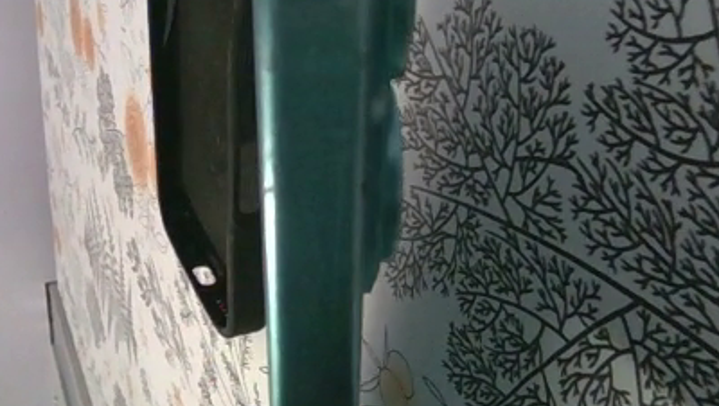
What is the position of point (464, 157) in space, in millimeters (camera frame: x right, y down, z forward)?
(16, -7, 120)

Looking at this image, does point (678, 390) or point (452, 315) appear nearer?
point (678, 390)

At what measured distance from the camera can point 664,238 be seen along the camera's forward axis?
89 millimetres

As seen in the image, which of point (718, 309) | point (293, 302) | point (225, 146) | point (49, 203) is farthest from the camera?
point (49, 203)

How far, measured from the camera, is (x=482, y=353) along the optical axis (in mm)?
123

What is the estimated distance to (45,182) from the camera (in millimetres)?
749

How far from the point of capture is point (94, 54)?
0.392 meters

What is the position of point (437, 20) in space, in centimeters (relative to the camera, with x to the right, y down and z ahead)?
(1.2, -2.9, 12.1)

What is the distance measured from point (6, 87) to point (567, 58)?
68.9 cm

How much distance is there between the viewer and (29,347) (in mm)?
838

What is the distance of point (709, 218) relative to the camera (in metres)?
0.084

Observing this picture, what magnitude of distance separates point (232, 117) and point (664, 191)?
10.8 centimetres

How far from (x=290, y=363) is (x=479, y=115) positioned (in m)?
0.062

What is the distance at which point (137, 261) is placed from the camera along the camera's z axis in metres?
0.366

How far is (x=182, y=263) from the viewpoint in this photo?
0.793ft

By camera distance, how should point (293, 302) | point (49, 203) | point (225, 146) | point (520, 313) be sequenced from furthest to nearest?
point (49, 203) → point (225, 146) → point (520, 313) → point (293, 302)

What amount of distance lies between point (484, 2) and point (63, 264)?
2.089ft

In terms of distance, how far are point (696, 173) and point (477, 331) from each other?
0.049 metres

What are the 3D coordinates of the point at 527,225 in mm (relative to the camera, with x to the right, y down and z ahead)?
(23, 3, 110)

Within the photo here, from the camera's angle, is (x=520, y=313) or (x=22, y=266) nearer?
(x=520, y=313)

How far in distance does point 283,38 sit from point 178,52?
185 millimetres

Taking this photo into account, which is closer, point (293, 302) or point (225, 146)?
point (293, 302)

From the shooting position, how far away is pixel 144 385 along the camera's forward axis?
0.391 metres
